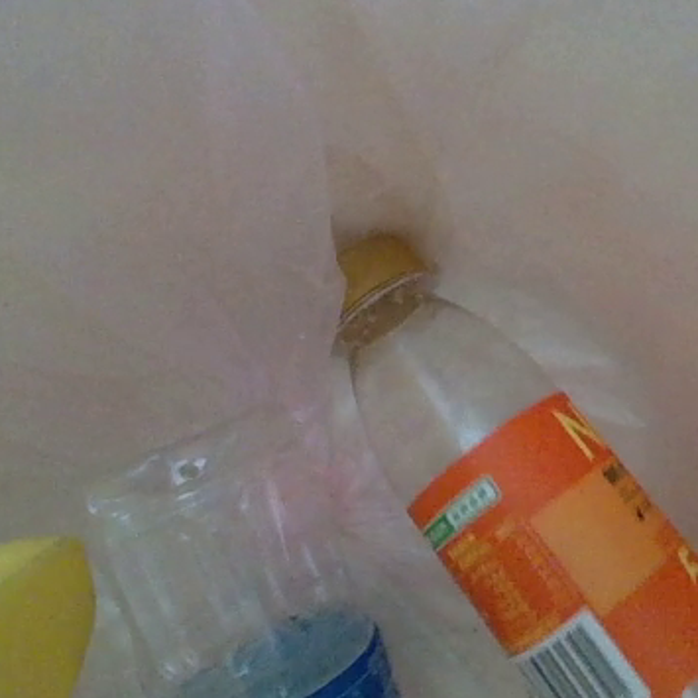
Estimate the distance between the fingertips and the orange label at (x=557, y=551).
About 5.0 inches

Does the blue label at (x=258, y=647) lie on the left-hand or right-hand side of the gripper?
Left

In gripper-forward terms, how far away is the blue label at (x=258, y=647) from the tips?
About 3.6 inches

